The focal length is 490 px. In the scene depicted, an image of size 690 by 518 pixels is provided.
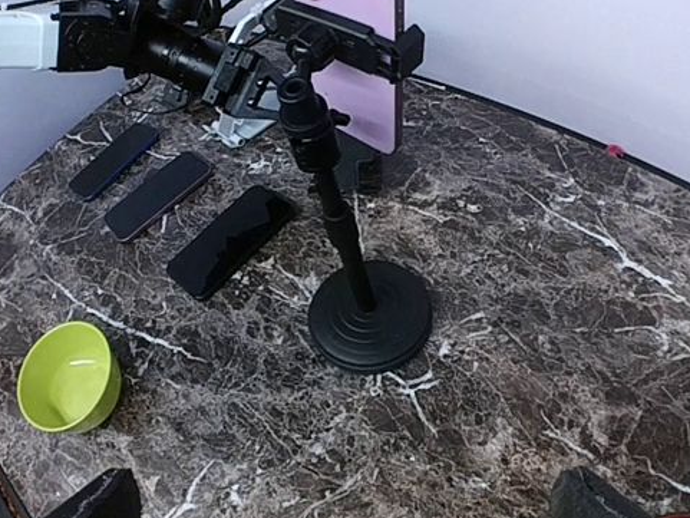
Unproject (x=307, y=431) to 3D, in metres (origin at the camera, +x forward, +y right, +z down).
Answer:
(0.392, -0.031, 0.143)

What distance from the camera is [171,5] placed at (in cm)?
40.4

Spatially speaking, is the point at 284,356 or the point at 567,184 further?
the point at 567,184

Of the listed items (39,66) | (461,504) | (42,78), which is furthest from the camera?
(42,78)

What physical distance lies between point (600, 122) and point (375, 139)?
0.39 m

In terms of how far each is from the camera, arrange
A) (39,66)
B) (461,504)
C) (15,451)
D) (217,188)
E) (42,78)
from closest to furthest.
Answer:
1. (461,504)
2. (39,66)
3. (15,451)
4. (217,188)
5. (42,78)

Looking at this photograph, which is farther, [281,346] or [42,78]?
[42,78]

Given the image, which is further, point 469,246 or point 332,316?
point 469,246

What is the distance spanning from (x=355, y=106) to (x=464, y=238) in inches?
8.95

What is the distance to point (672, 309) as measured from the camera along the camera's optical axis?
39.7cm

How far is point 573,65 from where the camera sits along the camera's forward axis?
511mm

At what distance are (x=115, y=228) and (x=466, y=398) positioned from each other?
0.45 metres

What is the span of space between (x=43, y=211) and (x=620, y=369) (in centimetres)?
73.5

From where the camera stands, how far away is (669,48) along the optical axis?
0.41 m

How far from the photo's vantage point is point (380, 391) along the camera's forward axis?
1.324 feet

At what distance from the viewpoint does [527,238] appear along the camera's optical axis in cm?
47.1

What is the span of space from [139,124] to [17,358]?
38.9 cm

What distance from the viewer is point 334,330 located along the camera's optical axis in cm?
42.7

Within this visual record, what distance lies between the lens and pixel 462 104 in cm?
60.8

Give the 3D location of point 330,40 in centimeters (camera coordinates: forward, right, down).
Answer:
(24.5, -0.8, -11.6)

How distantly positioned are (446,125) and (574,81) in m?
0.17

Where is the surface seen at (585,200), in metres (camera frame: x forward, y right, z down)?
(0.486, 0.261, -0.063)

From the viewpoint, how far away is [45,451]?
1.324 feet
